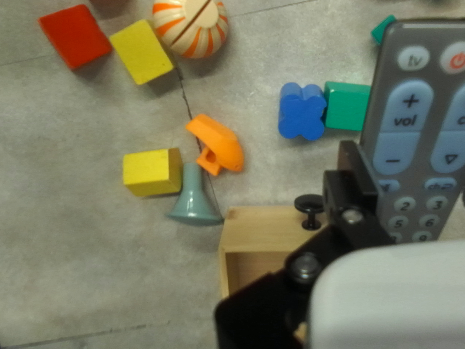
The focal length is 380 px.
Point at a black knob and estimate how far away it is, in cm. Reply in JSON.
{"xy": [309, 204], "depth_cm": 32.3}
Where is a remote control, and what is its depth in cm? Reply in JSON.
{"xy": [448, 61], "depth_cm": 12.4}
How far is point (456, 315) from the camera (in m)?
0.067
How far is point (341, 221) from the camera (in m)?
0.112
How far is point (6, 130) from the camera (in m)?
0.358
